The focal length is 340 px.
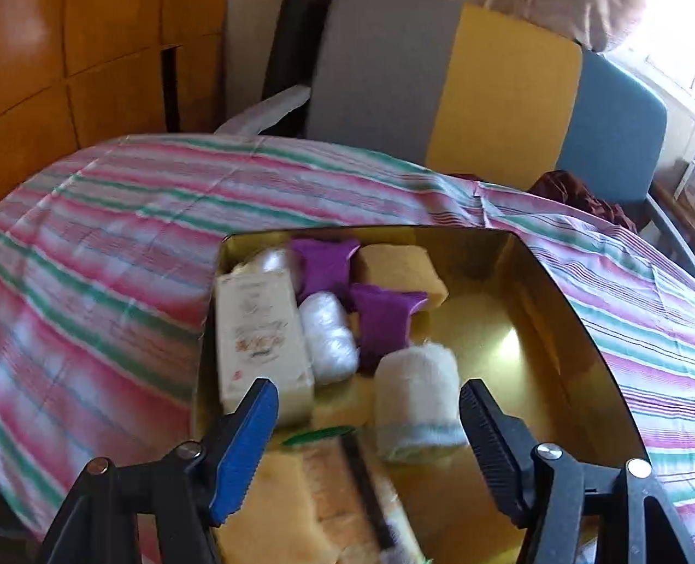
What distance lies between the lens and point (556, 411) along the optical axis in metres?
0.220

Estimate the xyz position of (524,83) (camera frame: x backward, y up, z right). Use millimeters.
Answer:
(-712, 553, 474)

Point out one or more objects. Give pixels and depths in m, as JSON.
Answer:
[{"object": "gold tray", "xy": [582, 343], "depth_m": 0.216}, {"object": "rolled grey sock", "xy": [417, 397], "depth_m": 0.180}]

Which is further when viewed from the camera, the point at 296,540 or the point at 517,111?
the point at 517,111

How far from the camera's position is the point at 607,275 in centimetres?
36.7

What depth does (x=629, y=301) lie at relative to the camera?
1.114 feet

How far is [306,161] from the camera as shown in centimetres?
45.9

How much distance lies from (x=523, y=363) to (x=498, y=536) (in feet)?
0.483

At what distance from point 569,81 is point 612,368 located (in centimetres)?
85.0

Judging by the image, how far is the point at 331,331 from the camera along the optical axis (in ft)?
0.730

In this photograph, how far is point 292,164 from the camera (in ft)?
1.488

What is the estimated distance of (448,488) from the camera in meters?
0.182

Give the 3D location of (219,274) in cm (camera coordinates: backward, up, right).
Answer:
(-23.6, 0.6, -9.4)

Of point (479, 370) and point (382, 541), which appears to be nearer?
point (382, 541)

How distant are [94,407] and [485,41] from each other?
106.5 cm

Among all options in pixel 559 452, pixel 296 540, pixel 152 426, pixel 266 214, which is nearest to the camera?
pixel 559 452

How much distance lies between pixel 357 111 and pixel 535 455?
98.0cm

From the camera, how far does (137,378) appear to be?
0.708 feet
